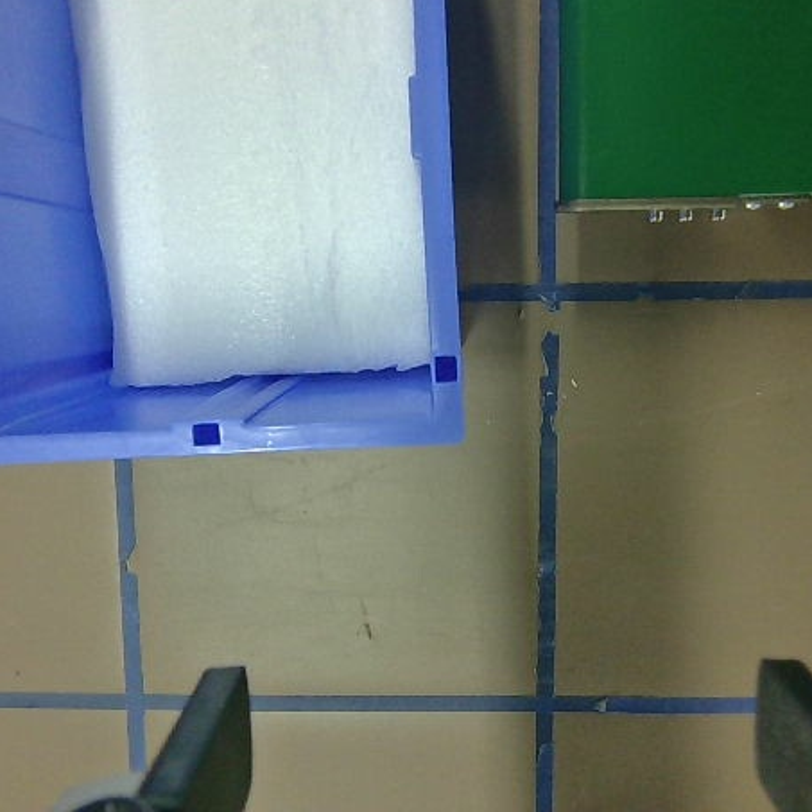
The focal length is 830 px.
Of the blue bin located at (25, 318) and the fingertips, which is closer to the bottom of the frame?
the fingertips

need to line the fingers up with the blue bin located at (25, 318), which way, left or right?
left

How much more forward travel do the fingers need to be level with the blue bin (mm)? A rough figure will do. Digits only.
205

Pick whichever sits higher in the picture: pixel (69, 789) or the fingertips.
the fingertips

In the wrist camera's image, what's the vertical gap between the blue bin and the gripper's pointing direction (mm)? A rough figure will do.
63 up

